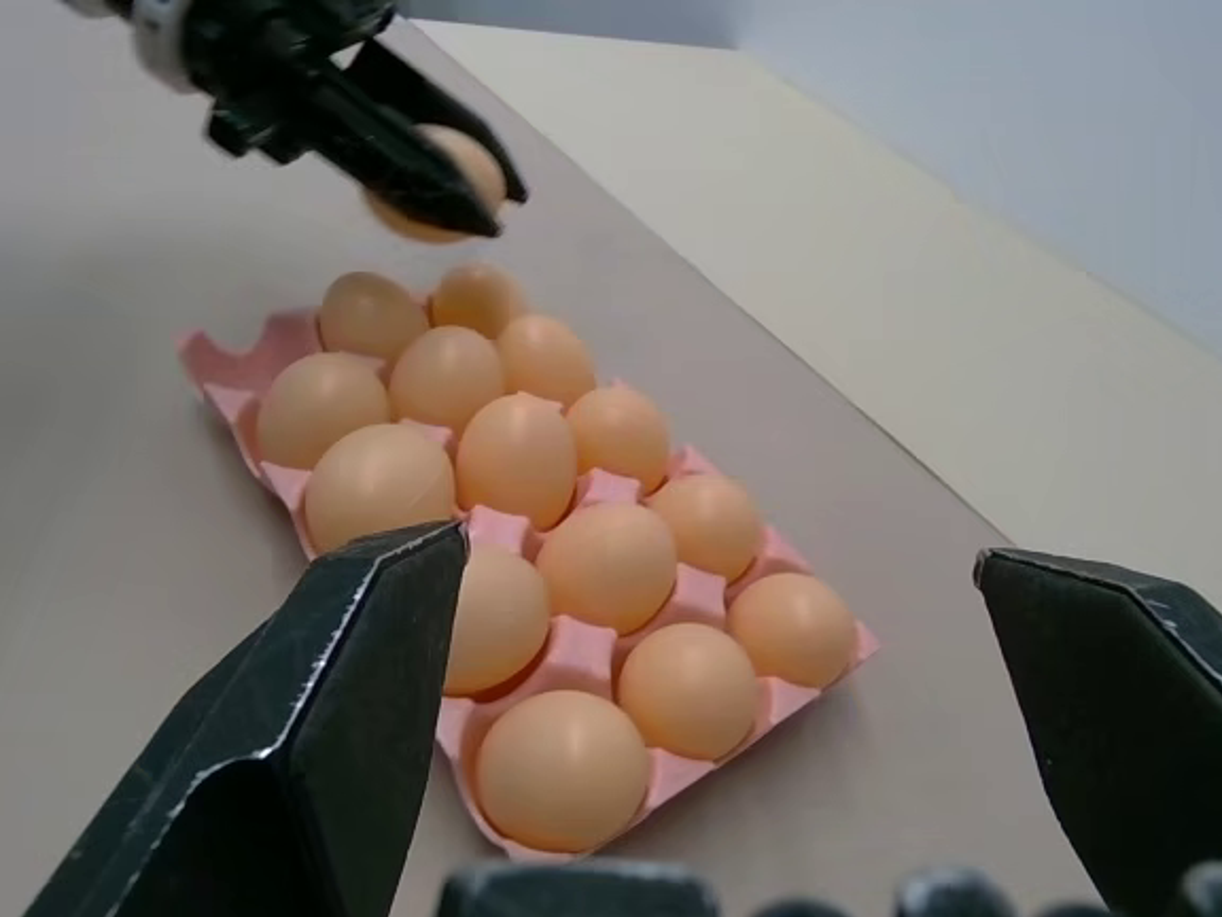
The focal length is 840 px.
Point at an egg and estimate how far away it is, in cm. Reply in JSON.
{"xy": [563, 763], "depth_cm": 20.1}
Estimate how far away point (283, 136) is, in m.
0.285
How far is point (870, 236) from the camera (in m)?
0.630
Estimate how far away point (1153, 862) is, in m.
0.071
